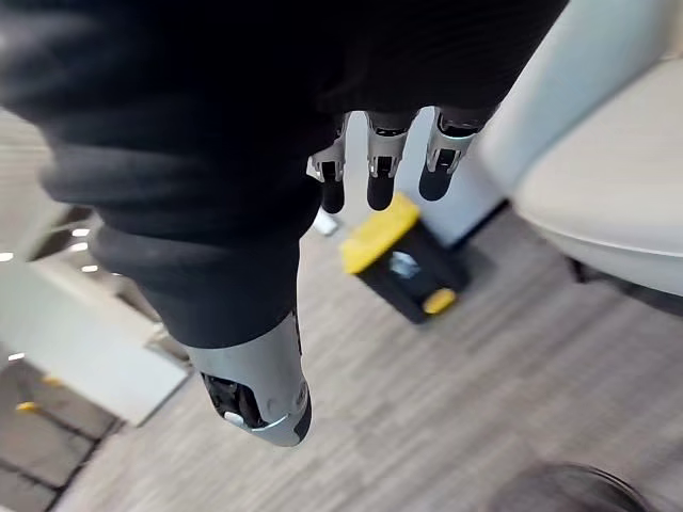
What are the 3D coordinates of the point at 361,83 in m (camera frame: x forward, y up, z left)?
(0.060, 0.035, -0.005)

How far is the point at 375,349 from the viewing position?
149.2 centimetres

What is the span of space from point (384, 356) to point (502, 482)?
2.295 feet

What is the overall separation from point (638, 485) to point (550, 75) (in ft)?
2.752

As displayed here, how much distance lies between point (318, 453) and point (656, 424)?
1036mm

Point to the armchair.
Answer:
[607,160]

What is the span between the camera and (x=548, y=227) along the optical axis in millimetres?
587

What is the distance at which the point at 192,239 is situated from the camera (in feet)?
0.227

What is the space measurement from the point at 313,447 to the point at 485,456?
761mm

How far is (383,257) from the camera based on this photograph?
1.159m

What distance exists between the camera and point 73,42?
4.1 cm

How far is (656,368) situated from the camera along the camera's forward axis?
0.638 metres

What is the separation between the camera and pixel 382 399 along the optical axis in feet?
3.921

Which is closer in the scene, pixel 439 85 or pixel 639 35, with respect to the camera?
pixel 439 85

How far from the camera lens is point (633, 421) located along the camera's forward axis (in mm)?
606

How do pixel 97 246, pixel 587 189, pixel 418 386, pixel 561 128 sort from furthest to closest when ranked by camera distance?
pixel 418 386
pixel 561 128
pixel 587 189
pixel 97 246

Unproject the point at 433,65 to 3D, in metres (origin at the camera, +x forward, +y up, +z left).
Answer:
(0.060, 0.038, -0.019)
